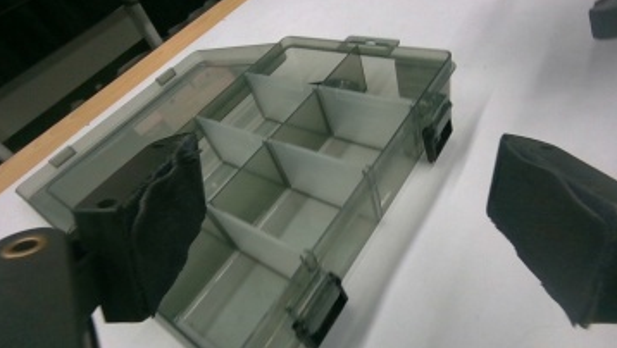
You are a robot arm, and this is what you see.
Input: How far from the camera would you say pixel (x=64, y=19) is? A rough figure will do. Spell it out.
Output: One hundred sixty-two centimetres.
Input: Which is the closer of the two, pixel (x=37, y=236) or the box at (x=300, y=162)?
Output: Pixel (x=37, y=236).
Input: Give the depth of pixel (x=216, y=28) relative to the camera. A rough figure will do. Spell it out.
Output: Forty-four centimetres.
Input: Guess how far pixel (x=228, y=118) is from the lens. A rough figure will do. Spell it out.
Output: Twenty-six centimetres.
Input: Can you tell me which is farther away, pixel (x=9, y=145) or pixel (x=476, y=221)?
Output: Pixel (x=9, y=145).
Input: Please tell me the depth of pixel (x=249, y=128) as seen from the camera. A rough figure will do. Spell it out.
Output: Twenty-eight centimetres.
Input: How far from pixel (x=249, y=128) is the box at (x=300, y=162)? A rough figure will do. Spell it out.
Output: Nine centimetres.
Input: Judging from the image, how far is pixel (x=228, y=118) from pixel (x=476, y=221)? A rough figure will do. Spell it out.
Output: Seventeen centimetres.
